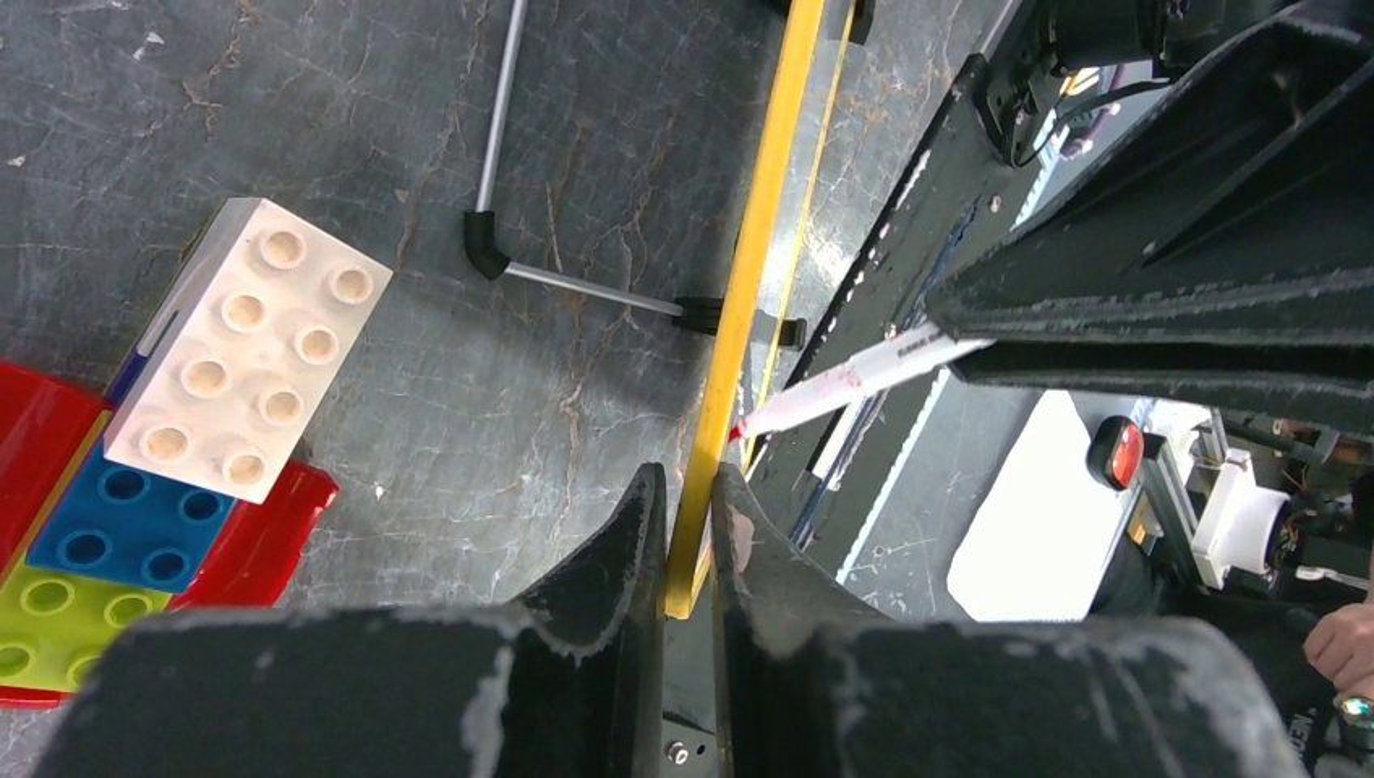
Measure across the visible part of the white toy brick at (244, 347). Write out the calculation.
Physical size ≈ 6.2 cm
Edge pixels: (171, 477), (313, 228)
Apparent size = √((313 - 171)² + (477 - 228)²) = 287 px
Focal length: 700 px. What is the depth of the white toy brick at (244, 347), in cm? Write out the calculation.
Depth = focal length × physical size / apparent size = 700 × 6.2 / 287 = 15.1 cm
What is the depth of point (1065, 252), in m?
0.137
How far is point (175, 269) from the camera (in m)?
0.205
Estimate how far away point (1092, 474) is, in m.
0.675
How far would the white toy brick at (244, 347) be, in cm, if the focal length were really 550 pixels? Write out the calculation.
Depth = focal length × physical size / apparent size = 550 × 6.2 / 287 = 11.9 cm
